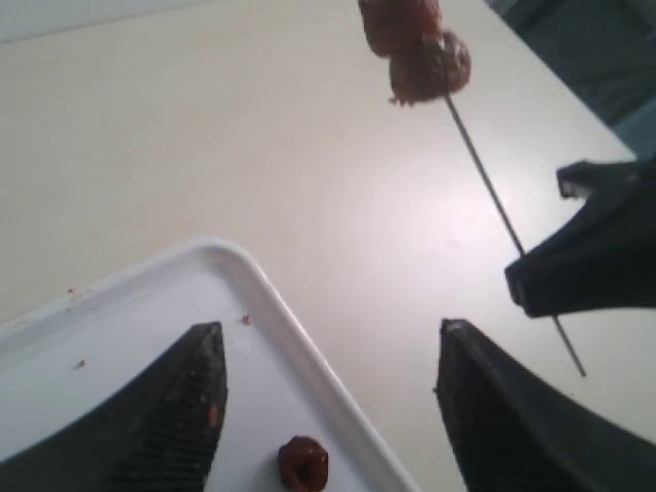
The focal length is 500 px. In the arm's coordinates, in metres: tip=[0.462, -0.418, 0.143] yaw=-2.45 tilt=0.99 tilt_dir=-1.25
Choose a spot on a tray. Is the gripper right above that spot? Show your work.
Tray: pixel (80, 345)
Spot straight below the gripper: (163, 440)
Offset right in the image ≈ -0.046 m
Offset up in the image ≈ 0.040 m
Image right, in the arm's axes = (cos(yaw), sin(yaw)) = (cos(-2.45), sin(-2.45)) = (-0.770, -0.638)
Image up, in the arm's axes = (-sin(yaw), cos(yaw)) = (0.638, -0.770)
Move = offset right · image right + offset up · image up = -0.046 · (-0.770, -0.638) + 0.040 · (0.638, -0.770) = (0.061, -0.001) m
New position = tip + move = (0.462, -0.418) + (0.061, -0.001) = (0.523, -0.419) m
Length of the move = √(0.061² + (-0.001)²) = 0.061 m
Lined up (within 0.02 m)? 0.061 ≥ 0.02, so no
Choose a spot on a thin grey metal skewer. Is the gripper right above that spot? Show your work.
Thin grey metal skewer: pixel (493, 195)
Spot straight below the gripper: (163, 440)
Offset right in the image ≈ 0.260 m
Offset up in the image ≈ 0.225 m
Image right, in the arm's axes = (cos(yaw), sin(yaw)) = (cos(-2.45), sin(-2.45)) = (-0.770, -0.638)
Image up, in the arm's axes = (-sin(yaw), cos(yaw)) = (0.638, -0.770)
Move = offset right · image right + offset up · image up = 0.260 · (-0.770, -0.638) + 0.225 · (0.638, -0.770) = (-0.057, -0.339) m
New position = tip + move = (0.462, -0.418) + (-0.057, -0.339) = (0.405, -0.757) m
Length of the move = √((-0.057)² + (-0.339)²) = 0.344 m
Lined up (within 0.02 m)? 0.344 ≥ 0.02, so no
